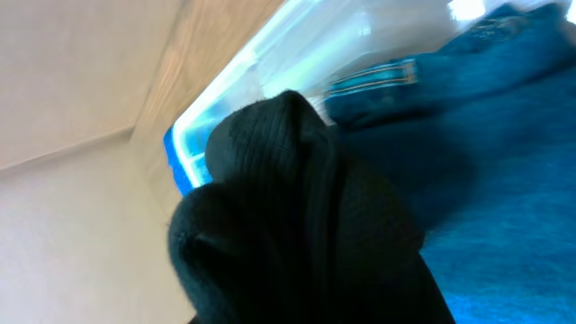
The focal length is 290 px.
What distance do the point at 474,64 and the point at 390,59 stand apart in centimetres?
6.3

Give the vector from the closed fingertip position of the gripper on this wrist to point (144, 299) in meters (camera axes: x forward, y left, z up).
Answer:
(0.691, 0.382, -0.341)

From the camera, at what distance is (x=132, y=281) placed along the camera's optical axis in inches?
30.63

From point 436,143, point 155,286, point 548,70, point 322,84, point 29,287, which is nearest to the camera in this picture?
point 548,70

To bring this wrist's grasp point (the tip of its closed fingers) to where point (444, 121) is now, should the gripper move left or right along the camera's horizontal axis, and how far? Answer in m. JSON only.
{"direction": "right", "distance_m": 0.103}

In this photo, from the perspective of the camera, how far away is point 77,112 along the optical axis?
53.9 centimetres

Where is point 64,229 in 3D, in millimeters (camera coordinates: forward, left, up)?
(708, 542, -167)

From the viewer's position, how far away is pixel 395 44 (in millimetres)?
218

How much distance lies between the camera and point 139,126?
2.344 ft

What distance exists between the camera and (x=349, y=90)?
0.213 m

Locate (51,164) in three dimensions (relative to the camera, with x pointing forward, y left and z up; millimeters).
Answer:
(711, 575, -8)

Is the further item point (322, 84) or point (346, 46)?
point (322, 84)

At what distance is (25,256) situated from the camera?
25.94 inches

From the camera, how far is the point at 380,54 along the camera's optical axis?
22.7cm

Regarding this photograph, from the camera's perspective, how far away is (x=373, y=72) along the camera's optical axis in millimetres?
203

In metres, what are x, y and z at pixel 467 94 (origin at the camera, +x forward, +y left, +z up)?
(0.178, -0.112, 0.041)

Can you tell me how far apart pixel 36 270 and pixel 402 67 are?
0.864m

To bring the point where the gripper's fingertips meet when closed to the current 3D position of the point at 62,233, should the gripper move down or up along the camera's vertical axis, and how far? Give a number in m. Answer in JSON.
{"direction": "down", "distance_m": 0.142}

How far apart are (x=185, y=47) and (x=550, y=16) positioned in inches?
16.24

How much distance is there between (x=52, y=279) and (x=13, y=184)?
238mm

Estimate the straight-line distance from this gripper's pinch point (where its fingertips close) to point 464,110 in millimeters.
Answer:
156

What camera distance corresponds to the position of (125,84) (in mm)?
529

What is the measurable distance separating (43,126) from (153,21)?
31.6 cm

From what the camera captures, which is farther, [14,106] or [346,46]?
[14,106]

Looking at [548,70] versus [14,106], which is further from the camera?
[14,106]

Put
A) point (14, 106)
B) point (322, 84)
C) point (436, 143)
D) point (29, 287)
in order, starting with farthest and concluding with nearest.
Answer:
point (29, 287) > point (14, 106) > point (322, 84) > point (436, 143)

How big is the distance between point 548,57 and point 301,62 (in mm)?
187
